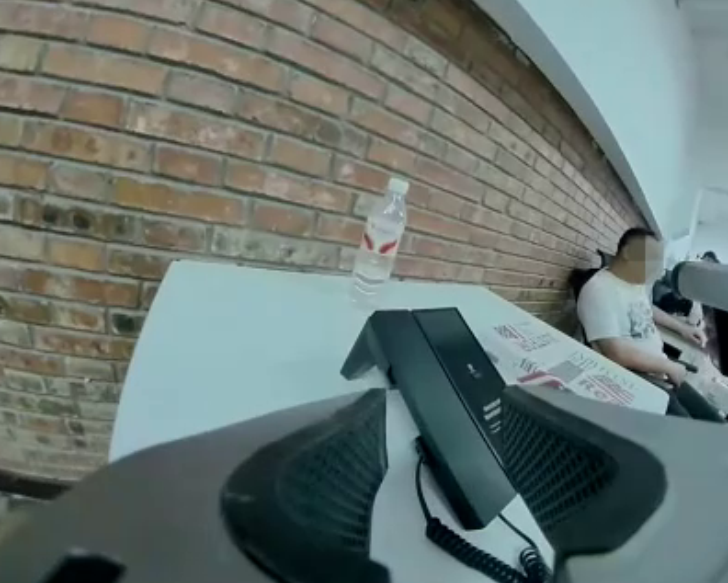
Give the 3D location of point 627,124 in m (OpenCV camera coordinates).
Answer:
(0.989, -0.650, 0.637)

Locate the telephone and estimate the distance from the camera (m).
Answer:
[453,405], 0.218 m

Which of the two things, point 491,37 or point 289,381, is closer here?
point 289,381

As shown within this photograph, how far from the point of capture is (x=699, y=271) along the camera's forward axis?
89mm

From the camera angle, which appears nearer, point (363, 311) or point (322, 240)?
point (363, 311)

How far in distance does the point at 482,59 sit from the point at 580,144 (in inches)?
24.31

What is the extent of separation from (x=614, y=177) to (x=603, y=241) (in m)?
0.402

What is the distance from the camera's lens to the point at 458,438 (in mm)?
199

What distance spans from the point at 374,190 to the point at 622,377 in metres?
0.609

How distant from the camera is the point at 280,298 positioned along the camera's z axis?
46.4 cm

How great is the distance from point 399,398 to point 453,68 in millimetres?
670

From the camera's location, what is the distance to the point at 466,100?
53.9cm

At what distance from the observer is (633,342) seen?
0.782 m

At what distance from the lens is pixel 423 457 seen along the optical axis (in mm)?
207

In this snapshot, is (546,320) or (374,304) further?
(546,320)

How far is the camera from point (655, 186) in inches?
40.16

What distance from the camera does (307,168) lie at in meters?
0.499

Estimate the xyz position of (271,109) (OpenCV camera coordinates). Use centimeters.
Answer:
(-17.5, -30.2, 42.9)

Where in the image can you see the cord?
(499, 569)
